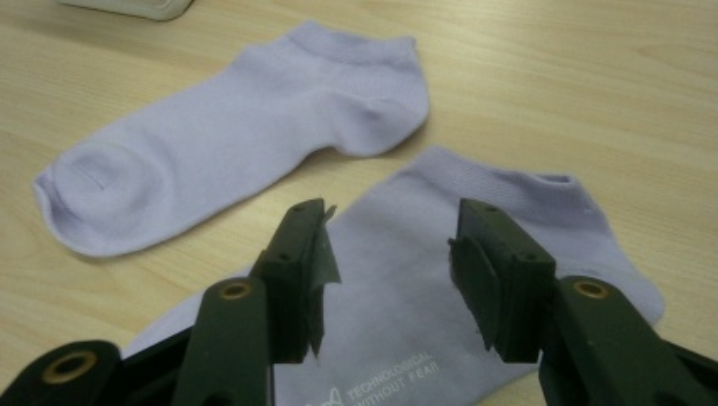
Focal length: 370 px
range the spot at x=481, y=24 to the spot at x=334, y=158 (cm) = 11
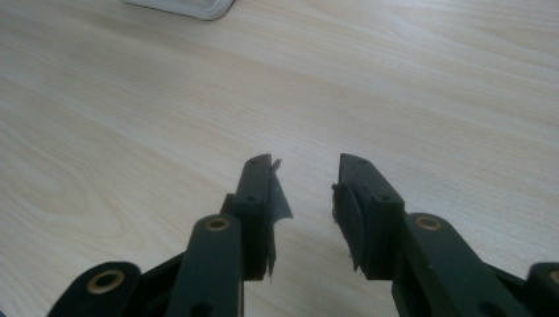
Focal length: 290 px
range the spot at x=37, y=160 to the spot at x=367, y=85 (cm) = 21
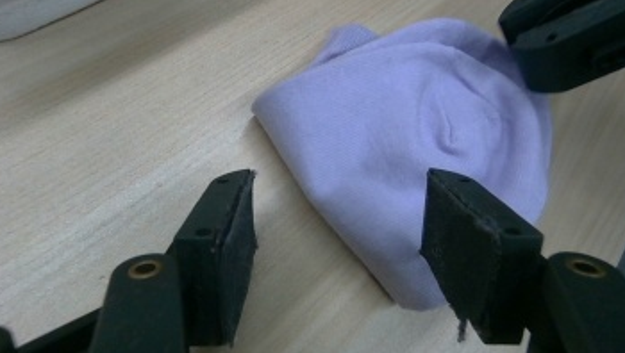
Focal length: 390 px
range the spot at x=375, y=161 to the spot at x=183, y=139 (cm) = 6
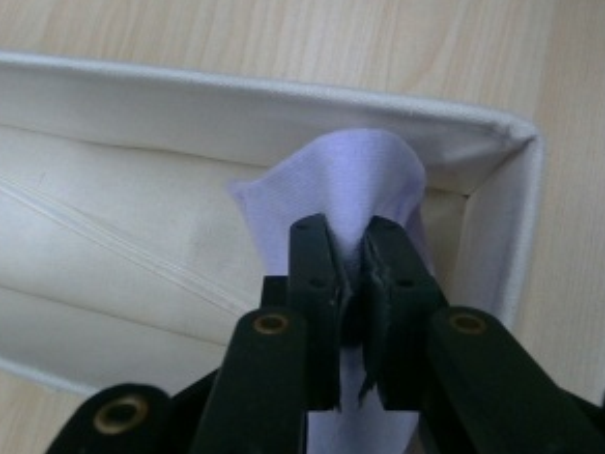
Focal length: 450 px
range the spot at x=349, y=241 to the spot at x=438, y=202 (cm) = 11
